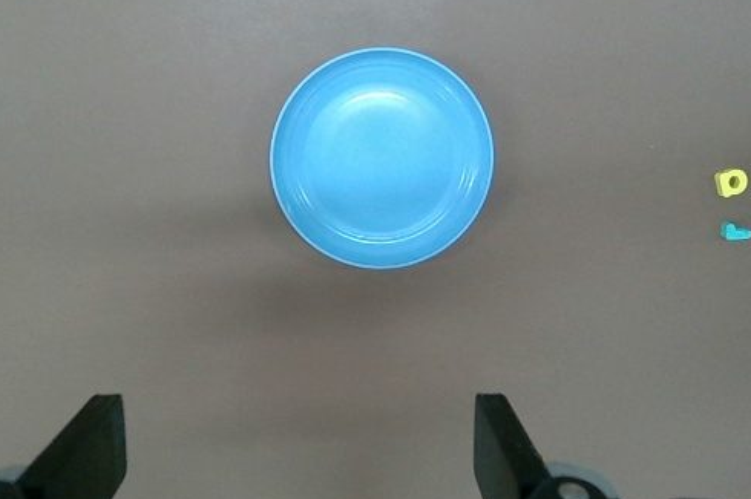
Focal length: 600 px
- Give your best guess for how wide the blue plate is.
- 7.8 in
- i need the depth for the blue plate
- 21.4 in
